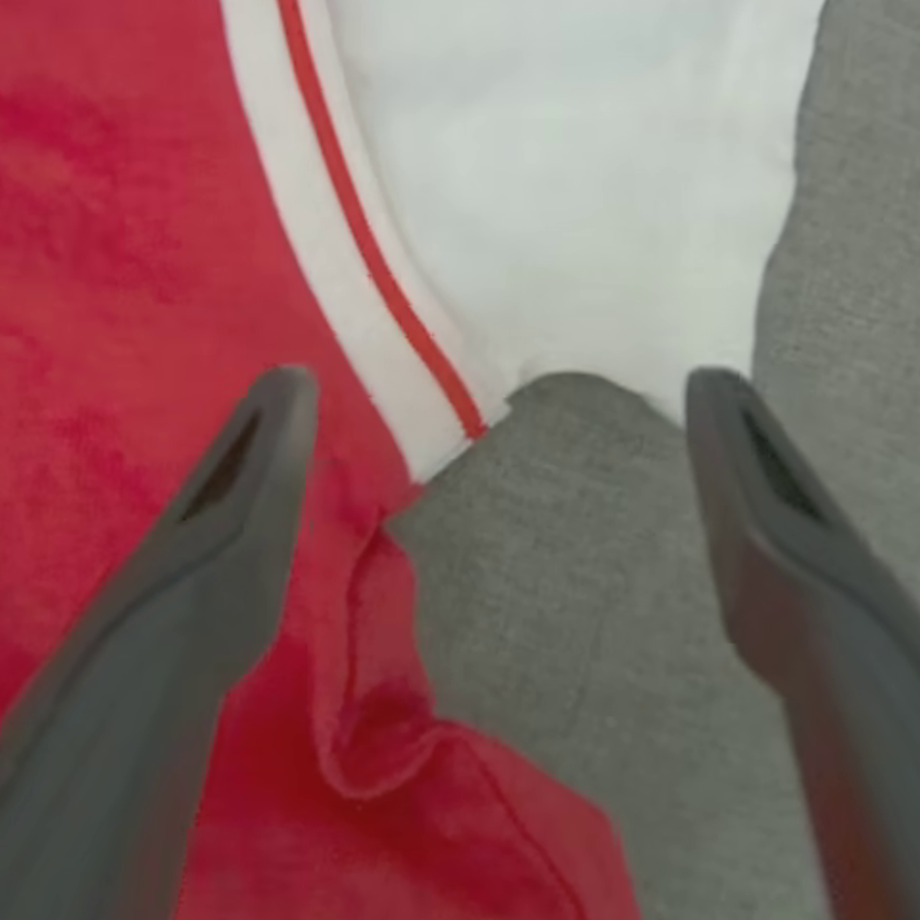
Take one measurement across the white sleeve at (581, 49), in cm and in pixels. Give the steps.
Real size ≈ 9.5 cm
Edges: (329, 4), (799, 89)
Apparent size = √((799 - 329)² + (89 - 4)²) = 478 px
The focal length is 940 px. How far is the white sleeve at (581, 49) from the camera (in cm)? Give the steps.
Depth = focal length × real size / apparent size = 940 × 9.5 / 478 = 18.7 cm
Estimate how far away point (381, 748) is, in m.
0.145
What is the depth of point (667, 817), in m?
0.168
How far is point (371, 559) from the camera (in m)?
0.154
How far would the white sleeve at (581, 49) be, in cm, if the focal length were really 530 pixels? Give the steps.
Depth = focal length × real size / apparent size = 530 × 9.5 / 478 = 10.5 cm
